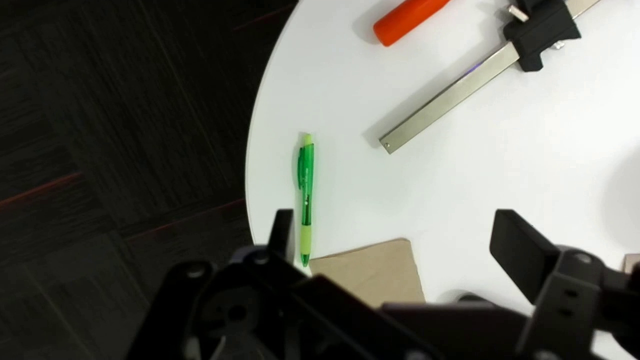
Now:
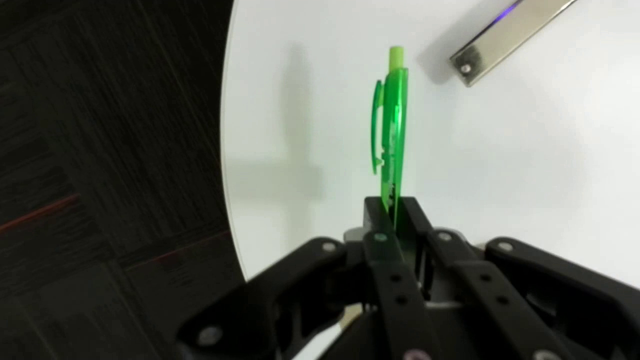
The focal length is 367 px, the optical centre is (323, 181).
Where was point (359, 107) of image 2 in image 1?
[329, 159]
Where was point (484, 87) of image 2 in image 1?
[402, 150]
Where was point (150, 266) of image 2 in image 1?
[148, 236]
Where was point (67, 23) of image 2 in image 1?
[69, 15]
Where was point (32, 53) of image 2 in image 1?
[36, 41]
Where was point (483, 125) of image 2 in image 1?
[402, 172]
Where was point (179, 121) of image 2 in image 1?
[175, 109]
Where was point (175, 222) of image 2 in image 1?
[171, 199]
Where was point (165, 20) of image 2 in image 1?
[163, 17]
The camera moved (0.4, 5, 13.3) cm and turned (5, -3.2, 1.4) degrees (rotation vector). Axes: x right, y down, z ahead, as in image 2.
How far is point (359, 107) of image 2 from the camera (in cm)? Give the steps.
Same point in image 1: (329, 159)
Lens distortion: small
With the camera's turn undone = (329, 159) rotated by (-5, 3.2, -1.4) degrees = (349, 191)
Shift in y = 191 - 107 = 84 px
Pixels from centre = 191 - 181 = 10 px
Depth = (focal length * move down - pixels from centre * move ahead) / shift = (367 * 5 - 10 * 13.3) / 84 = (1835 - 133) / 84 = 1702 / 84 = 20.3 cm
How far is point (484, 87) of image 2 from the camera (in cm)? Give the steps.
Same point in image 1: (402, 150)
Lens distortion: small
With the camera's turn undone = (402, 150) rotated by (-5, 3.2, -1.4) degrees = (423, 180)
Shift in y = 180 - 87 = 93 px
Pixels from centre = 180 - 181 = -1 px
Depth = (focal length * move down - pixels from centre * move ahead) / shift = (367 * 5 - (-1) * 13.3) / 93 = (1835 - (-13.3)) / 93 = 1848.3 / 93 = 19.9 cm
